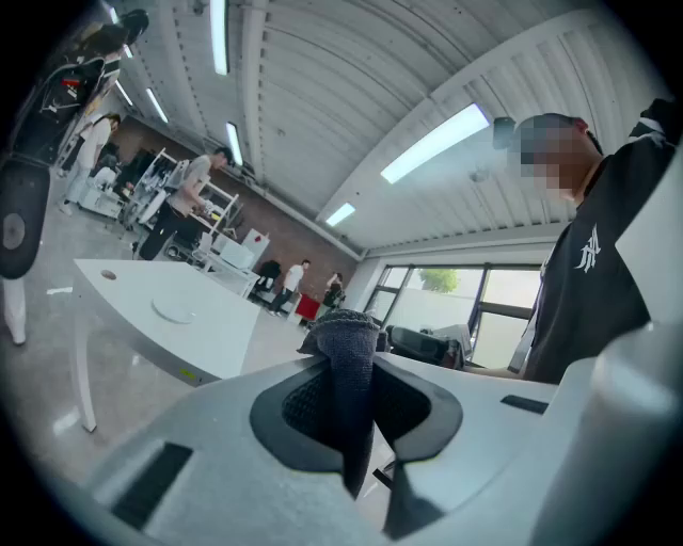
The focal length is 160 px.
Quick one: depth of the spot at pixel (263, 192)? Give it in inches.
157.3 in
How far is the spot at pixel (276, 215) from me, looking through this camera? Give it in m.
4.441 m
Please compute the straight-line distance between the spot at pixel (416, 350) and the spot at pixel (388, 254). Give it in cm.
412.6 cm
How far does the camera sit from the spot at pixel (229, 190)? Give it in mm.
3766 mm
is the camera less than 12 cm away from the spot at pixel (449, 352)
no
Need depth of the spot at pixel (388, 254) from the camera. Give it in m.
4.169 m
